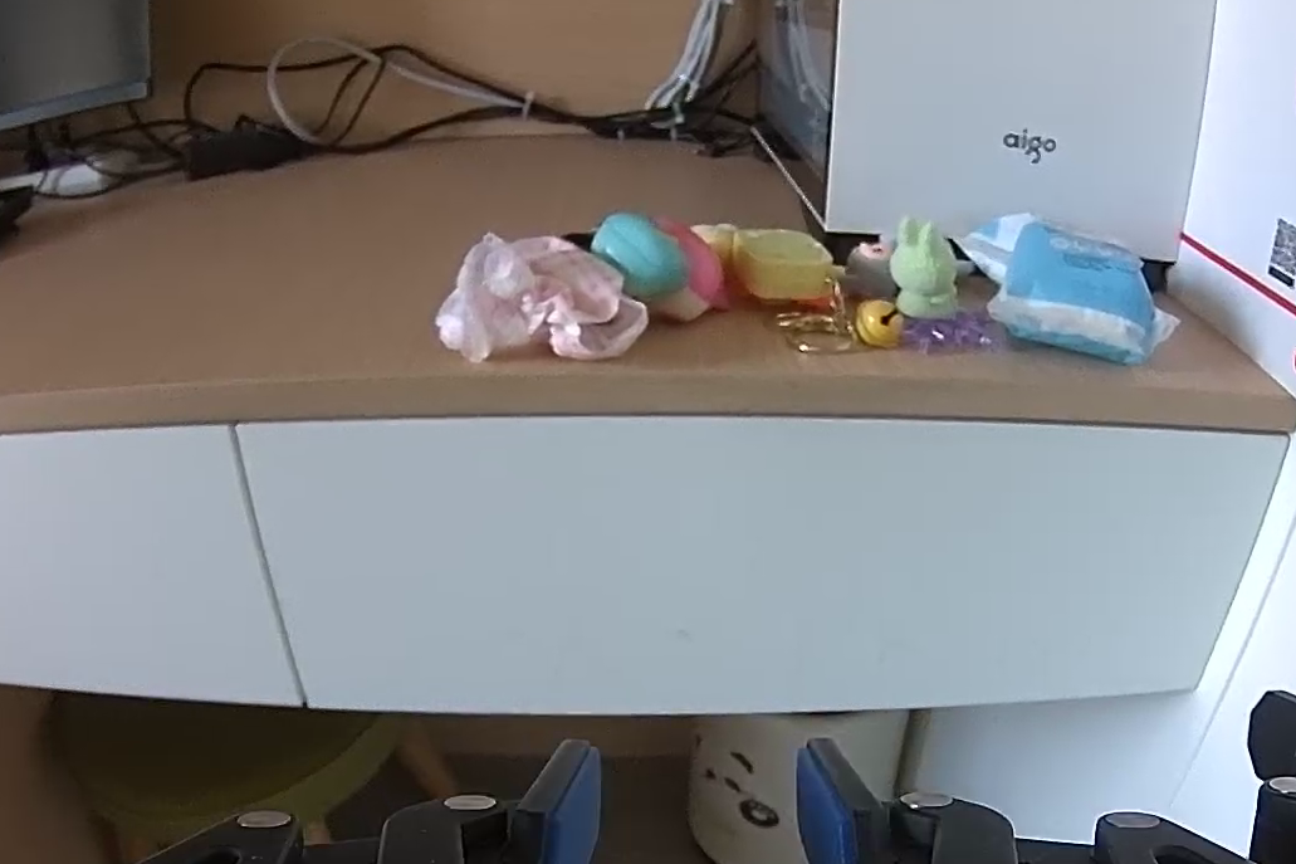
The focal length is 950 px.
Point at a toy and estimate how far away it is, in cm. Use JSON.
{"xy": [925, 267], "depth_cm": 35.7}
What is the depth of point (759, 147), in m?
0.695
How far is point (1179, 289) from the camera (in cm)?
44.5
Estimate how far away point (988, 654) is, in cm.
41.3
